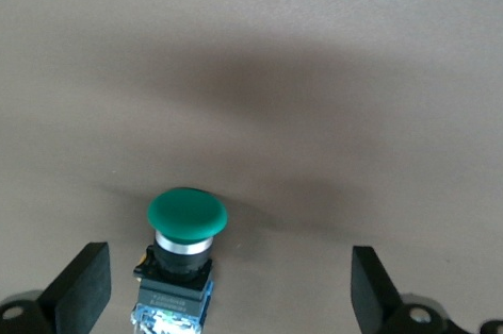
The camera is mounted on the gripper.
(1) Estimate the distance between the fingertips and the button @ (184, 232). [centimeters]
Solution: 4
